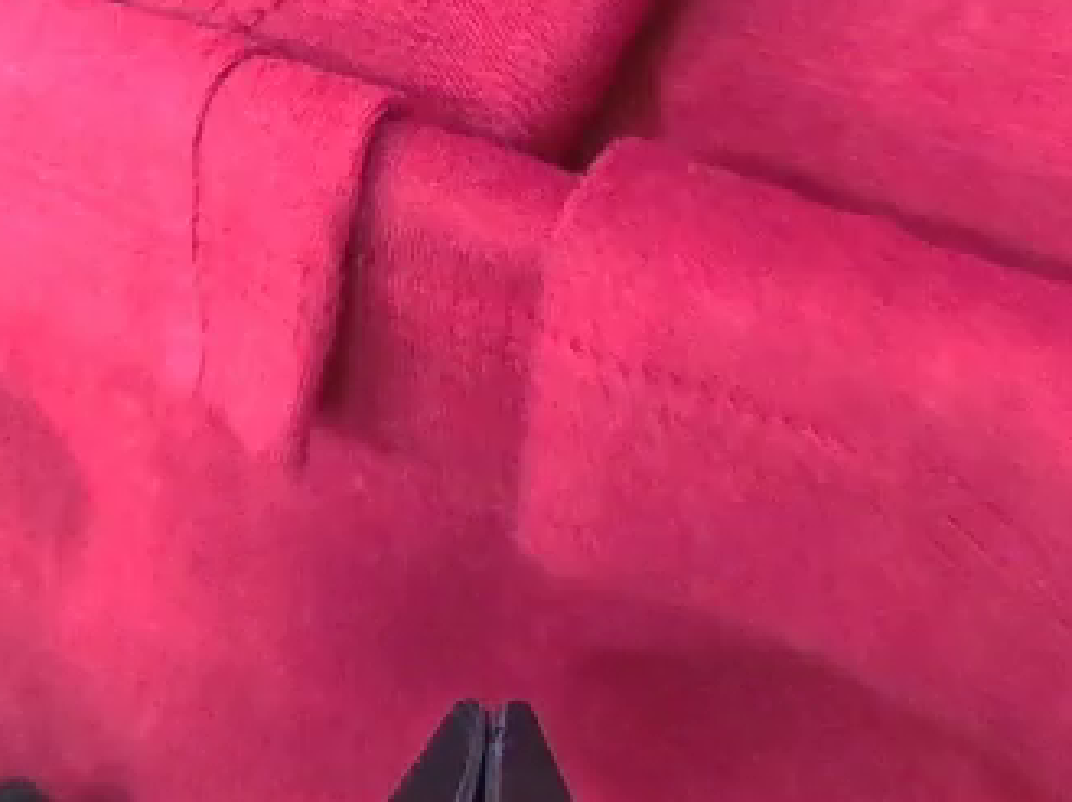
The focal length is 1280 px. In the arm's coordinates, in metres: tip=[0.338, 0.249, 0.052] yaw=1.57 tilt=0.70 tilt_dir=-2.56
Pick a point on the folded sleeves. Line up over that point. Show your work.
Folded sleeves: at (956, 523)
Spot straight below the gripper: (558, 669)
Gap right in the image ≈ 0.050 m
Gap up in the image ≈ 0.030 m
Image right, in the arm's axes = (cos(yaw), sin(yaw)) = (cos(1.57), sin(1.57)) = (0.001, 1.000)
Image up, in the arm's axes = (-sin(yaw), cos(yaw)) = (-1.000, 0.001)
Move = gap right × image right + gap up × image up = 0.050 × (0.001, 1.000) + 0.030 × (-1.000, 0.001) = (-0.030, 0.050) m
Goal = tip + move = (0.338, 0.249) + (-0.030, 0.050) = (0.308, 0.299) m
Length of the move = √((-0.030)² + 0.050²) = 0.058 m
Already lined up (within 0.02 m)? 0.058 ≥ 0.02, so no
